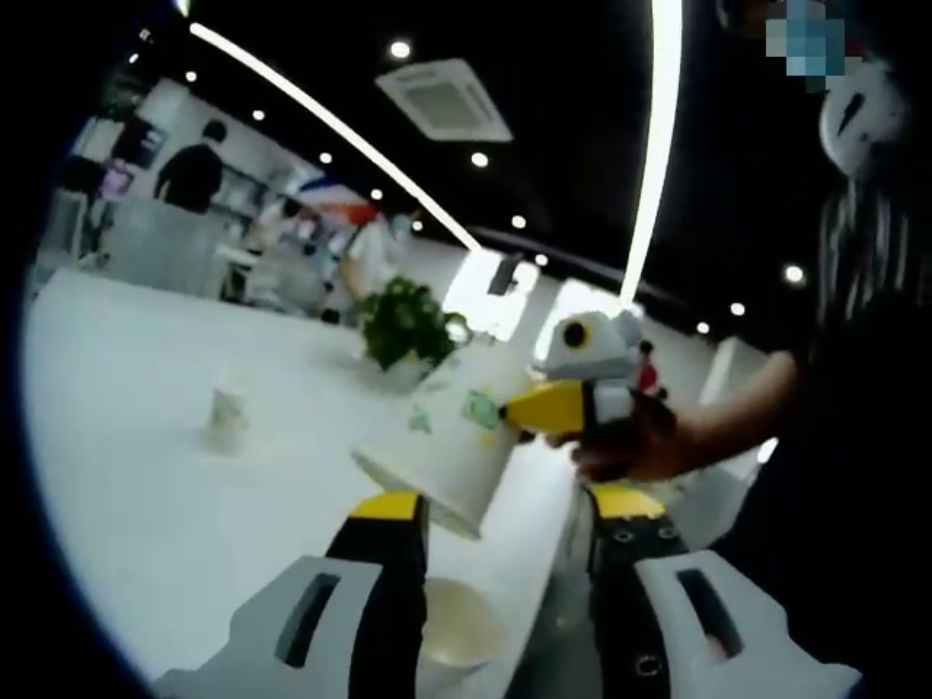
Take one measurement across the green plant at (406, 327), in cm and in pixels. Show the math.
True size: about 24.0 cm
Edge pixels: (373, 359), (435, 300)
Size in pixels = sqrt((435 - 373)^2 + (359 - 300)^2) = 86 px
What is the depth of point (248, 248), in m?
3.147
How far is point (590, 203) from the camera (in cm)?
326.4
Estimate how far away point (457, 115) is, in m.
1.897
